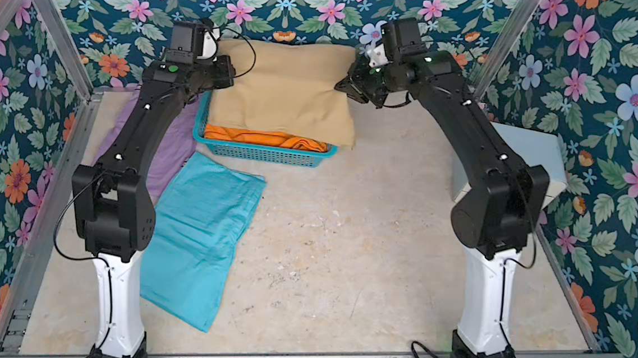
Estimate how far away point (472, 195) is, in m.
0.555
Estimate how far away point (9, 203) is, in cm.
92.1
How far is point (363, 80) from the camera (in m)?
0.809
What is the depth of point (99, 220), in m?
0.564
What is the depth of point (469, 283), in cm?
63.3
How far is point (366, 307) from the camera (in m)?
0.842
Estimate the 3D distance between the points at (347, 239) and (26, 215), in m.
0.759
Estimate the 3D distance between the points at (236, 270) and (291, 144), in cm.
32.0
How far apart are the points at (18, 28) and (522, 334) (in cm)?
126.2
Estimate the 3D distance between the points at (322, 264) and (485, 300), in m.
0.350
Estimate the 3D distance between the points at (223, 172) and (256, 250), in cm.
21.1
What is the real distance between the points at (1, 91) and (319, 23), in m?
0.775
